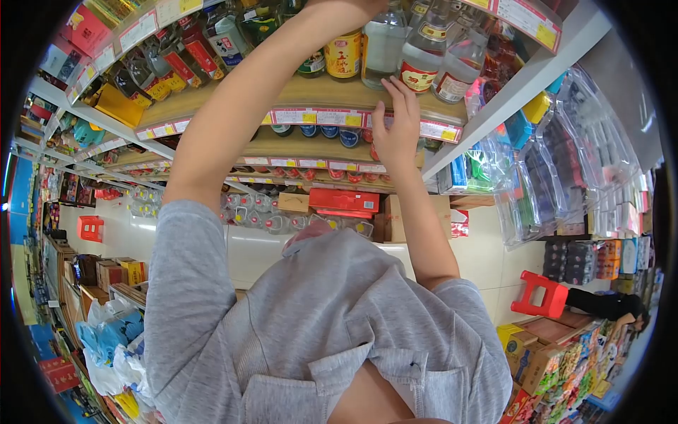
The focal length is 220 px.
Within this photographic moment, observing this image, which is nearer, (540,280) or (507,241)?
(507,241)

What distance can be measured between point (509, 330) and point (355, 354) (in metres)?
2.320

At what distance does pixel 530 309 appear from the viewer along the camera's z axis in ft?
4.808

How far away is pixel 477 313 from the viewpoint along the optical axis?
259 millimetres

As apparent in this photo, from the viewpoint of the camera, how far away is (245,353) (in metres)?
0.156

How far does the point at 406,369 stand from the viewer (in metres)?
0.160

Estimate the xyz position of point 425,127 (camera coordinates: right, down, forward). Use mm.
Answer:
(172, -172, 372)

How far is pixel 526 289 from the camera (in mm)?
1516

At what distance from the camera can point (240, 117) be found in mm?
188

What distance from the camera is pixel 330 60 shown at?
316 mm

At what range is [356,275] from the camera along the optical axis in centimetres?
38.5

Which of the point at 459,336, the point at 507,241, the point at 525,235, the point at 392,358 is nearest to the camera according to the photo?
the point at 392,358

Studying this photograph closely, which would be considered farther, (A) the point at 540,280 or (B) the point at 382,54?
(A) the point at 540,280

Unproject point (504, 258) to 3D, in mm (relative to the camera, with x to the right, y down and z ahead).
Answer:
(1554, 382, 1557)

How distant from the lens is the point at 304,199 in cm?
128.3

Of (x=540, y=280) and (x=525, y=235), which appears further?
(x=540, y=280)

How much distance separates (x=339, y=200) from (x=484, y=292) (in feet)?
5.440

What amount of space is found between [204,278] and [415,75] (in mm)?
424

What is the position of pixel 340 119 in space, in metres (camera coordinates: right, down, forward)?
(0.007, -0.185, 0.387)

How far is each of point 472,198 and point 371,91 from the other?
0.814 metres

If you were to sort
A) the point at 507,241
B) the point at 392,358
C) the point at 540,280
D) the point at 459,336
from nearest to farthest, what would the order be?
1. the point at 392,358
2. the point at 459,336
3. the point at 507,241
4. the point at 540,280

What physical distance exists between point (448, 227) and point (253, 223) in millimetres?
1250

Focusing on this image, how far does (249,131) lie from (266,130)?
0.551 meters
